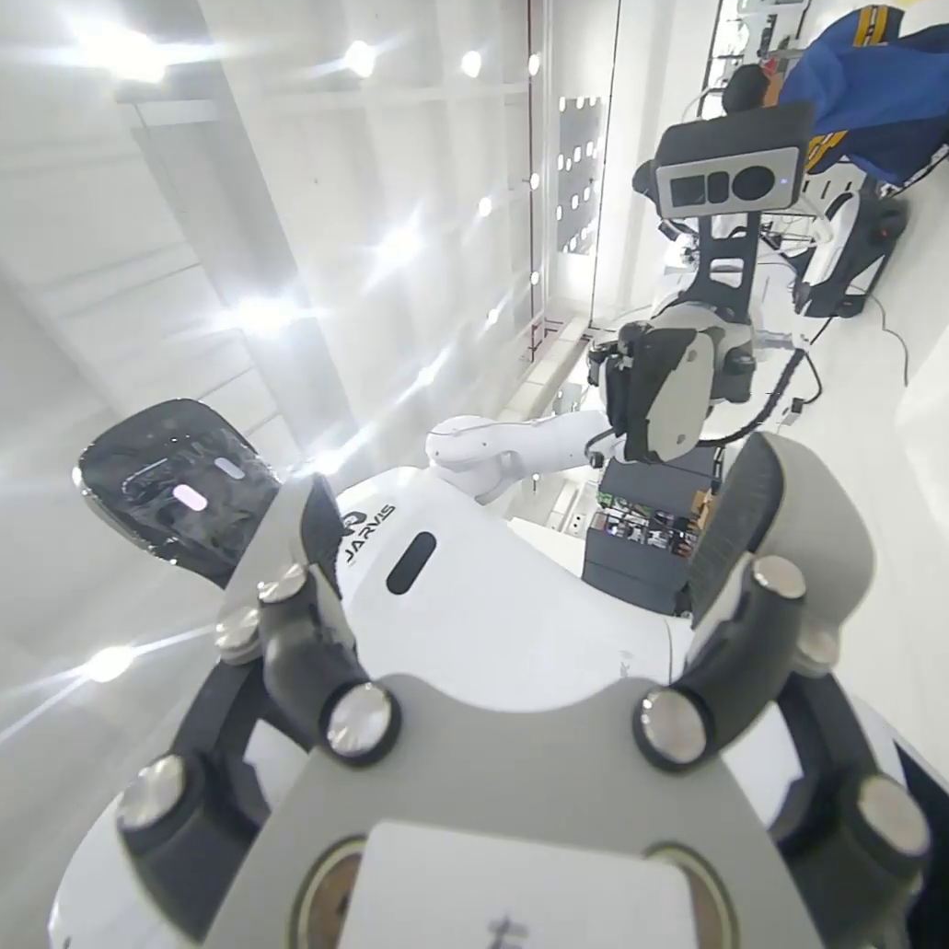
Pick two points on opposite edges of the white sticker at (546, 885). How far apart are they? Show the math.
True size: about 3.5 cm
Endpoints: (355, 885), (688, 885)
Size in the image = 688 - 355 = 333 px
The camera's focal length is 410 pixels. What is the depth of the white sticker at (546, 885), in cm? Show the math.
Depth = focal length * true size / size in the image = 410 * 3.5 / 333 = 4.3 cm
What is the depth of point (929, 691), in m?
1.298
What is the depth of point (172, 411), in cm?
50.9
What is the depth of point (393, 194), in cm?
469.1
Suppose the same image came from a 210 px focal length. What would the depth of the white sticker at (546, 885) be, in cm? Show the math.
Depth = focal length * true size / size in the image = 210 * 3.5 / 333 = 2.2 cm
